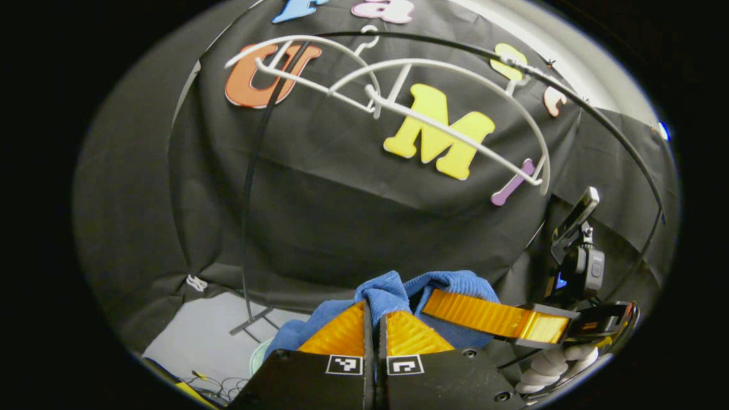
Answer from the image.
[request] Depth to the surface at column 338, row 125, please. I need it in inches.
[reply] 23 inches
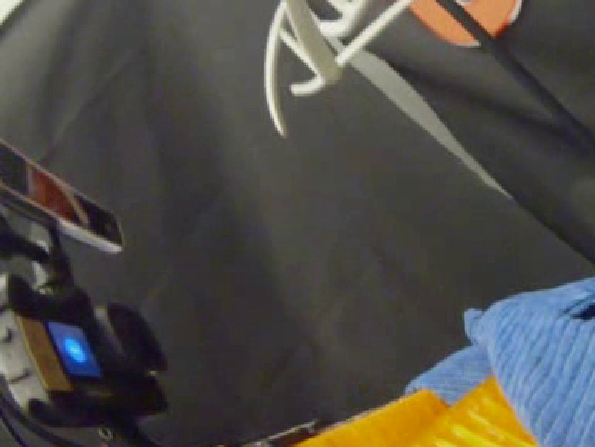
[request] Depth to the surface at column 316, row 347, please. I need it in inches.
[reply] 46 inches
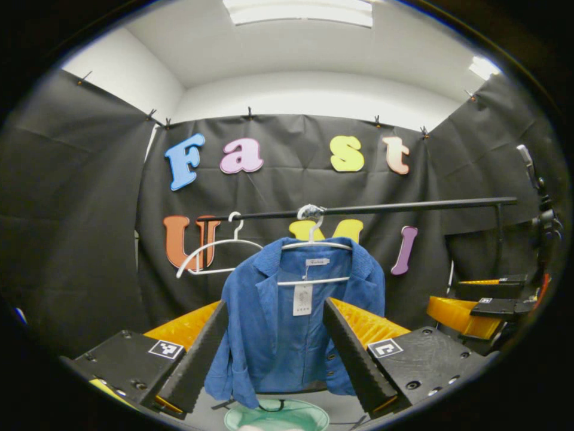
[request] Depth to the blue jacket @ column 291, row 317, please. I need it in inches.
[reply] 15 inches
